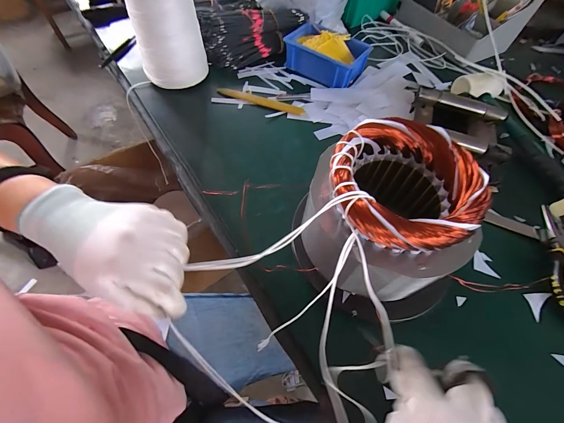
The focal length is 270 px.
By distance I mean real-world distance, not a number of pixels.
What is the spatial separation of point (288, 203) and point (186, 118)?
0.844 ft

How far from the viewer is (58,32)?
186.6 cm

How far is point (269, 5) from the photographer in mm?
603

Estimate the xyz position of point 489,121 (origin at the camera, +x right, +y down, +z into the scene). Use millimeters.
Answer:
(341, -148, 450)

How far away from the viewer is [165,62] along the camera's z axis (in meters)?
0.466

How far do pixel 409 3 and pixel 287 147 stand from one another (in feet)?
1.751

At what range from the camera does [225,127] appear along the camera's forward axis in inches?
18.40

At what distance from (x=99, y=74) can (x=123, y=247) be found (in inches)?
78.33

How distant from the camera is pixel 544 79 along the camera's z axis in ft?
1.866

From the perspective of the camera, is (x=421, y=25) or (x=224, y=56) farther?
(x=421, y=25)

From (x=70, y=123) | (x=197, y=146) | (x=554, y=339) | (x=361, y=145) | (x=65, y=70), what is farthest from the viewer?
(x=65, y=70)

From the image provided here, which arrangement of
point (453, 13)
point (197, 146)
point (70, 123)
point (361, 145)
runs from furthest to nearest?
point (70, 123), point (453, 13), point (197, 146), point (361, 145)

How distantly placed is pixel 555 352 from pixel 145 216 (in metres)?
0.452

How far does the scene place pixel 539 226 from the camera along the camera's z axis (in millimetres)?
386

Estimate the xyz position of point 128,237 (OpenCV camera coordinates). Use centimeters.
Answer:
(-13.0, 2.2, 23.2)

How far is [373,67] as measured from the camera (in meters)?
0.576

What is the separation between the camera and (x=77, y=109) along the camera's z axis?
5.251 ft

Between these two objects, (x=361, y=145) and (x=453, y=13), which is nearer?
(x=361, y=145)

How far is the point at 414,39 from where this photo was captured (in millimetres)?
635

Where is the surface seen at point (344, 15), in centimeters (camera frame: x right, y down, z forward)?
(14.8, -46.3, 64.7)

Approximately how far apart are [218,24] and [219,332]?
1.870ft

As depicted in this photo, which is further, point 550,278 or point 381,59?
point 381,59

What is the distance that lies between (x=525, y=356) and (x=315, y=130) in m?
0.400
